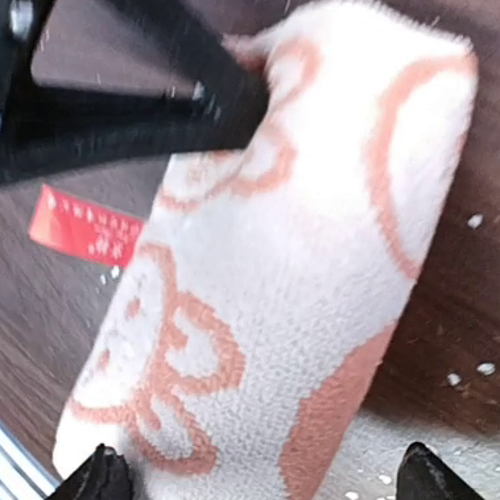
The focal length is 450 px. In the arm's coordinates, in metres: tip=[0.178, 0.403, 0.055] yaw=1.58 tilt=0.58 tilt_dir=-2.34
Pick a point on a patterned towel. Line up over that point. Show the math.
Patterned towel: at (271, 275)
Going straight down, the gripper lands at: (260, 471)
Gap right in the picture ≈ 0.003 m
Gap up in the picture ≈ 0.046 m
Picture right, in the arm's axes = (cos(yaw), sin(yaw)) = (cos(1.58), sin(1.58)) = (-0.009, 1.000)
Picture up, in the arm's axes = (-sin(yaw), cos(yaw)) = (-1.000, -0.009)
Move = gap right * picture right + gap up * picture up = 0.003 * (-0.009, 1.000) + 0.046 * (-1.000, -0.009) = (-0.046, 0.003) m
New position = tip + move = (0.178, 0.403) + (-0.046, 0.003) = (0.132, 0.406) m
Distance to move = sqrt((-0.046)^2 + 0.003^2) = 0.046 m
Lined up before the move (within 0.02 m)? 0.046 >= 0.02, so no
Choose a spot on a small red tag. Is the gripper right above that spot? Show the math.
Small red tag: at (69, 224)
Going straight down, the gripper lands at: (260, 471)
Gap right in the picture ≈ -0.063 m
Gap up in the picture ≈ 0.057 m
Picture right, in the arm's axes = (cos(yaw), sin(yaw)) = (cos(1.58), sin(1.58)) = (-0.009, 1.000)
Picture up, in the arm's axes = (-sin(yaw), cos(yaw)) = (-1.000, -0.009)
Move = gap right * picture right + gap up * picture up = -0.063 * (-0.009, 1.000) + 0.057 * (-1.000, -0.009) = (-0.056, -0.064) m
New position = tip + move = (0.178, 0.403) + (-0.056, -0.064) = (0.122, 0.339) m
Distance to move = sqrt((-0.056)^2 + (-0.064)^2) = 0.085 m
Lined up (within 0.02 m)? 0.085 >= 0.02, so no
